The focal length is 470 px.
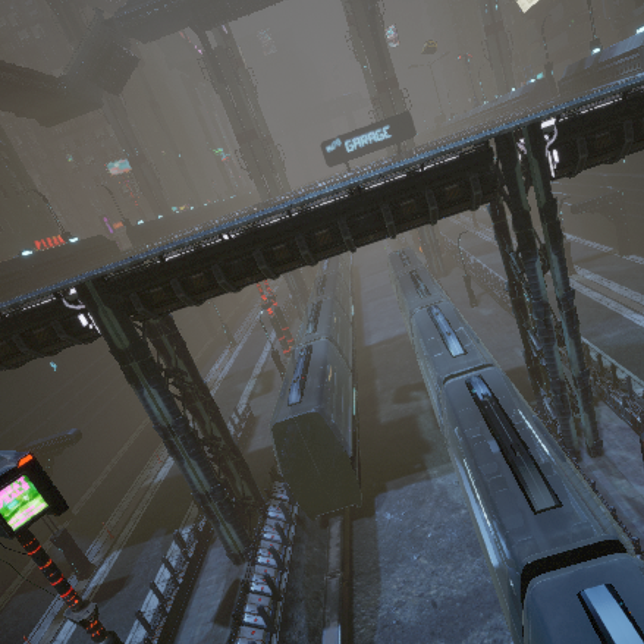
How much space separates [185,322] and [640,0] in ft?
168

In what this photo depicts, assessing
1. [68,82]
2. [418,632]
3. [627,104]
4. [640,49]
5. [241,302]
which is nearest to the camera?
[627,104]

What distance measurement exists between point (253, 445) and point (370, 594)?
1289 centimetres

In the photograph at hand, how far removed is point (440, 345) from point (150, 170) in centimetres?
5303

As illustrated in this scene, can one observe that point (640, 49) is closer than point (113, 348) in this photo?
No

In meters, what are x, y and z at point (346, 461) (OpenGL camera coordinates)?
(1.06, -5.57, -18.55)

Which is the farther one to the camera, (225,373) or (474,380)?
(225,373)

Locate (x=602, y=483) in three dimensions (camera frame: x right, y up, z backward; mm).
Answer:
(9722, -5599, -15142)

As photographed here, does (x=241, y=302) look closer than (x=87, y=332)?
No

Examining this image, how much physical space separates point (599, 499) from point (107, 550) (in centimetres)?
2161

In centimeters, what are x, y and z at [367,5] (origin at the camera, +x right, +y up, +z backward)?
(458, 3027, -4556)

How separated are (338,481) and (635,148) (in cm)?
1558

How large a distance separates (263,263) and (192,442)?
711 centimetres

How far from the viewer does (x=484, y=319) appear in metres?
31.9

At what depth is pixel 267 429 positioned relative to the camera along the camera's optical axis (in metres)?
28.7

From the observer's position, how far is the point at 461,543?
54.4 ft

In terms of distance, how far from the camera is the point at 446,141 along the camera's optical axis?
40316 mm

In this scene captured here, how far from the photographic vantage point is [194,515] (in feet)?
75.8

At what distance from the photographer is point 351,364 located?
1117 inches

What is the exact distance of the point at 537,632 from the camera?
835cm

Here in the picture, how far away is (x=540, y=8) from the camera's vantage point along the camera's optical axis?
59.5 m

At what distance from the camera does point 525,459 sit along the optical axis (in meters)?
10.3

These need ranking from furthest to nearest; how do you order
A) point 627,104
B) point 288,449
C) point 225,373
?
1. point 225,373
2. point 288,449
3. point 627,104
